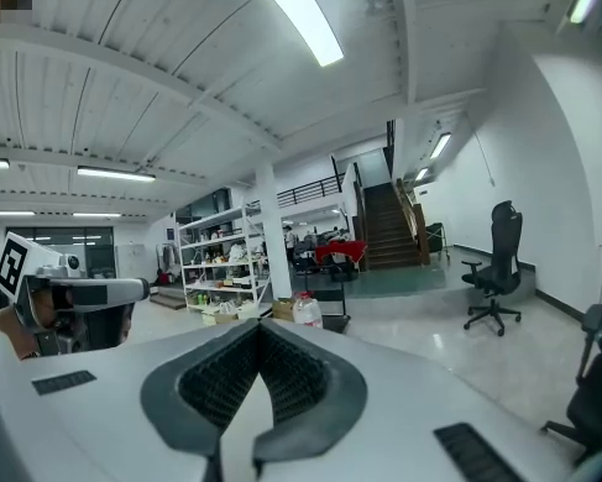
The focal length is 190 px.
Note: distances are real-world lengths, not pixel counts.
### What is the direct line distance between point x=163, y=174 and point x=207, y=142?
1.19 m

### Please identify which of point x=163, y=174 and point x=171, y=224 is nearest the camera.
point x=163, y=174

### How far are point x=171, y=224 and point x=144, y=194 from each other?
2.47 m

